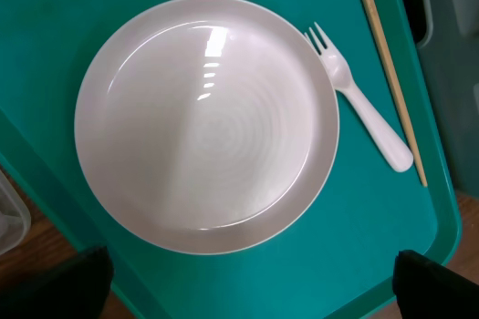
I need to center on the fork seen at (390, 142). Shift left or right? Measured against the claw, the fork seen at (390, 142) lies right.
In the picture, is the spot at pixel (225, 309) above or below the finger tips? In the picture, the spot at pixel (225, 309) is below the finger tips.
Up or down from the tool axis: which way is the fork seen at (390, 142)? In gripper coordinates, the vertical direction toward the fork seen at (390, 142) is down.
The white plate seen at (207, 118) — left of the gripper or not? Yes.
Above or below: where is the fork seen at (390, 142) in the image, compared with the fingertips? The fork seen at (390, 142) appears above the fingertips in the image.
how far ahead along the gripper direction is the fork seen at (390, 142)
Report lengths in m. Moving straight along its axis, the tool tip reaches the level of the fork seen at (390, 142) after 0.166 m.
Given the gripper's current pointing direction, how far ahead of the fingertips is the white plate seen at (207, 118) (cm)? Along the tool axis, the white plate seen at (207, 118) sits beyond the tool tip by 14.2 cm.
